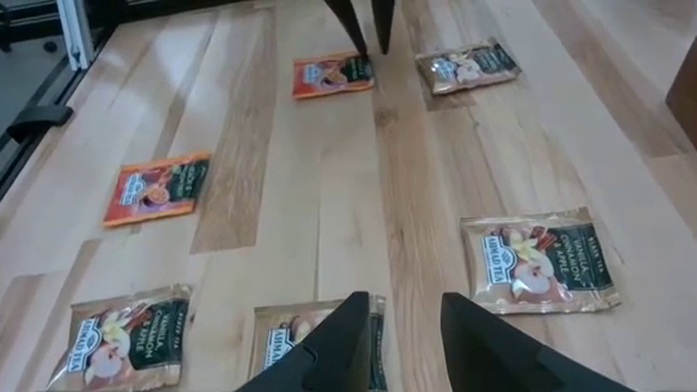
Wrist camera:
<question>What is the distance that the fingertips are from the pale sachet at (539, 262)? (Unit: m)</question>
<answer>~0.15 m</answer>
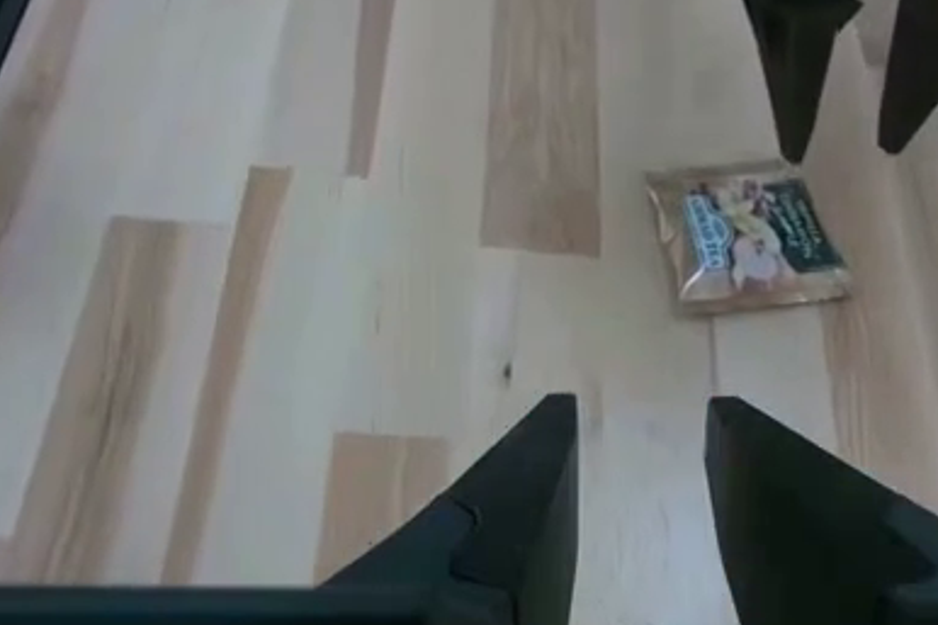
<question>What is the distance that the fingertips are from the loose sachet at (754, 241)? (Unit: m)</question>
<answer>~0.22 m</answer>
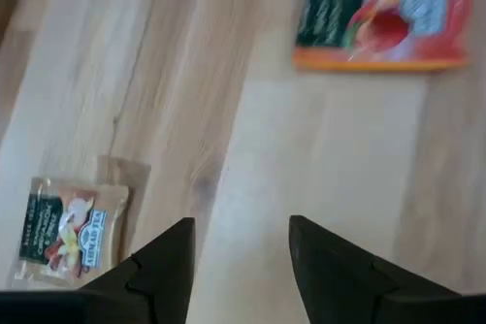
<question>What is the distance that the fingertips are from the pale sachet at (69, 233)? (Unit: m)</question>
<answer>~0.13 m</answer>
